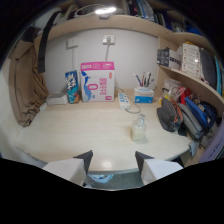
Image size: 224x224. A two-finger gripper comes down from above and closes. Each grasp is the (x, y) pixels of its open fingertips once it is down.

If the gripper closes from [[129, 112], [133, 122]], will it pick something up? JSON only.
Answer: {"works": false, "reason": "slips"}

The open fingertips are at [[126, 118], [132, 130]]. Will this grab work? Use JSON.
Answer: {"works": false, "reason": "misses"}

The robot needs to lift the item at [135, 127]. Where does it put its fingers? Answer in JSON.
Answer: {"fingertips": [[131, 123], [145, 119]]}

